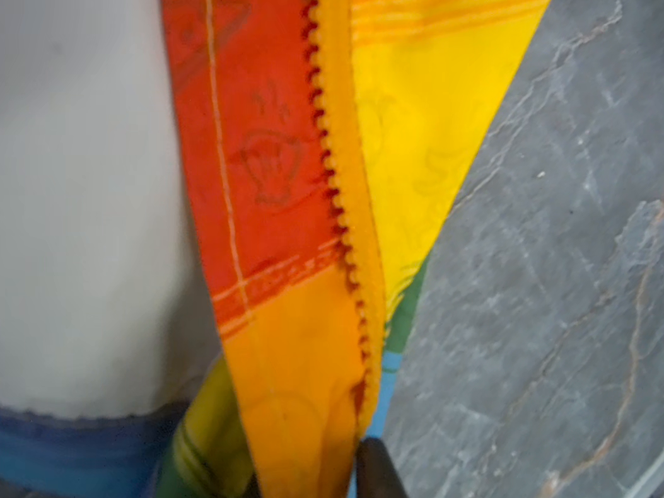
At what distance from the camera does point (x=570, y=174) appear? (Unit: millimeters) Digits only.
136

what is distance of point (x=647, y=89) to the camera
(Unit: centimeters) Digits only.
14.7

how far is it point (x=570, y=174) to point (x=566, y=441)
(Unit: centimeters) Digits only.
8.4

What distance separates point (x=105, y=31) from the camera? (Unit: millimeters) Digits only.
71

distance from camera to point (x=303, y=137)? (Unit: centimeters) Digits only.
8.2

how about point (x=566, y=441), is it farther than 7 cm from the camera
yes

